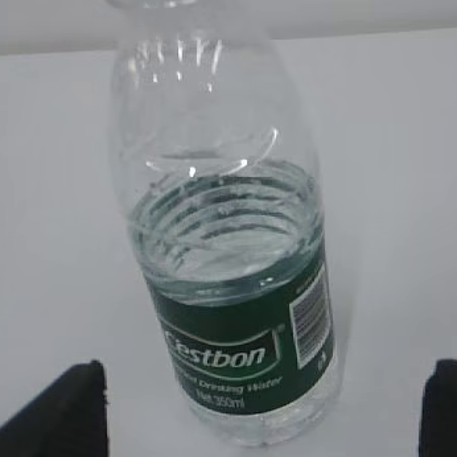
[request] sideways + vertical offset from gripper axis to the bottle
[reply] Left 1.1 cm, up 1.6 cm
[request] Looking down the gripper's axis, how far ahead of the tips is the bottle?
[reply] 7.8 cm
